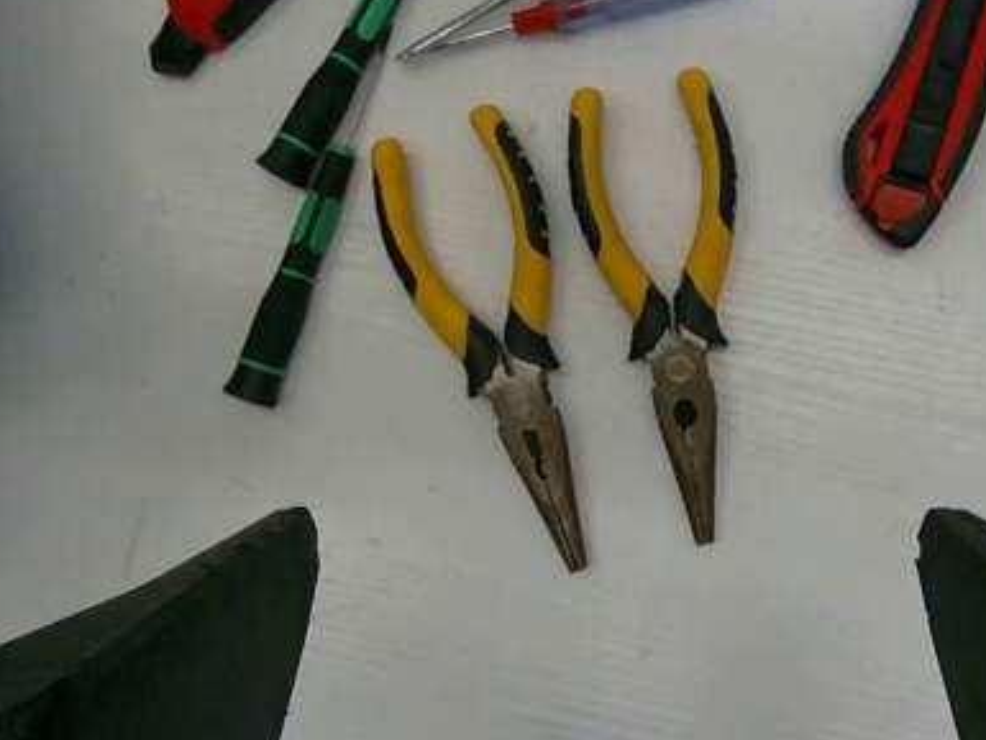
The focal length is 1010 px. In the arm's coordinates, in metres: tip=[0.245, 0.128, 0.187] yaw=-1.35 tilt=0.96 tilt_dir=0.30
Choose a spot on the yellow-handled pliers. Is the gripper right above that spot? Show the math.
Yellow-handled pliers: at (677, 334)
Going straight down, the gripper lands at: (684, 515)
Offset right in the image ≈ -0.001 m
Offset up in the image ≈ 0.062 m
Image right, in the arm's axes = (cos(yaw), sin(yaw)) = (cos(-1.35), sin(-1.35)) = (0.219, -0.976)
Image up, in the arm's axes = (-sin(yaw), cos(yaw)) = (0.976, 0.219)
Move = offset right × image right + offset up × image up = -0.001 × (0.219, -0.976) + 0.062 × (0.976, 0.219) = (0.060, 0.015) m
Target = tip + move = (0.245, 0.128) + (0.060, 0.015) = (0.305, 0.143) m
Length of the move = √(0.060² + 0.015²) = 0.062 m
Lined up (within 0.02 m)? 0.062 ≥ 0.02, so no
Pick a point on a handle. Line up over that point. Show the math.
Handle: at (910, 142)
Going straight down, the gripper lands at: (684, 515)
Offset right in the image ≈ 0.078 m
Offset up in the image ≈ 0.122 m
Image right, in the arm's axes = (cos(yaw), sin(yaw)) = (cos(-1.35), sin(-1.35)) = (0.219, -0.976)
Image up, in the arm's axes = (-sin(yaw), cos(yaw)) = (0.976, 0.219)
Move = offset right × image right + offset up × image up = 0.078 × (0.219, -0.976) + 0.122 × (0.976, 0.219) = (0.136, -0.049) m
Target = tip + move = (0.245, 0.128) + (0.136, -0.049) = (0.381, 0.079) m
Length of the move = √(0.136² + (-0.049)²) = 0.145 m
Lined up before the move (within 0.02 m)? 0.145 ≥ 0.02, so no
